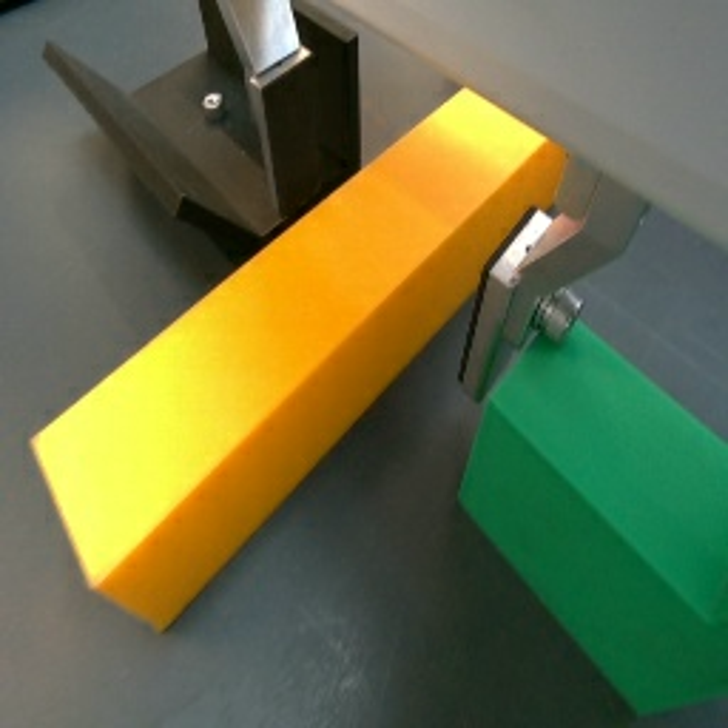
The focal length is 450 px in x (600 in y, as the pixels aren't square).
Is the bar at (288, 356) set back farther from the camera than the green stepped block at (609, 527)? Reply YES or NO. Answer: YES
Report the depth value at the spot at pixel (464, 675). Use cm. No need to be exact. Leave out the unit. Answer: 12
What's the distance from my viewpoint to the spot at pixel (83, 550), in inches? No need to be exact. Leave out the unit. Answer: 4
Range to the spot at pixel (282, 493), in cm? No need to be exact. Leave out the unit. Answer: 14
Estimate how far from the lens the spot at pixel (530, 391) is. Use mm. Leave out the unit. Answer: 102
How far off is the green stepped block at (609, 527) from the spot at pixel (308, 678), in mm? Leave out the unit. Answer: 80
